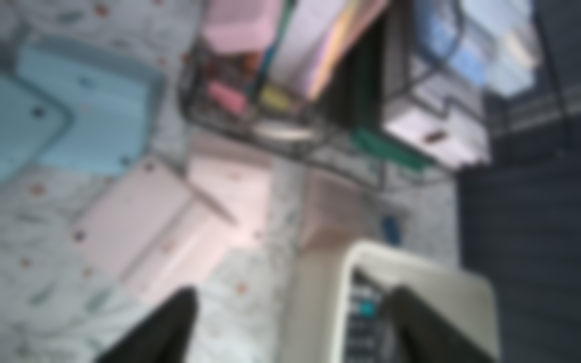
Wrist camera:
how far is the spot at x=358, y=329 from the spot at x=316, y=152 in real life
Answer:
Somewhere around 27.6cm.
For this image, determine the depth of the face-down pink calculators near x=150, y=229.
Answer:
It's 22.6cm away.
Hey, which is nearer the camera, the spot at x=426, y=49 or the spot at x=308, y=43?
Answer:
The spot at x=426, y=49 is closest.
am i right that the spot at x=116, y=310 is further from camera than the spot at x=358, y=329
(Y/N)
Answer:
N
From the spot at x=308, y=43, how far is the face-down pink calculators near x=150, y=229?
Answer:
Straight line: 27.3cm.
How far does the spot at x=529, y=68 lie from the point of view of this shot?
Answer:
It's roughly 24.8cm from the lens.
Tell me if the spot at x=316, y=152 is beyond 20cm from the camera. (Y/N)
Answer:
Y
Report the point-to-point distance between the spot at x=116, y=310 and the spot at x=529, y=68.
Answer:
That's roughly 55.2cm.
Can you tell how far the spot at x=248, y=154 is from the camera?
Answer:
Its depth is about 30.6cm.
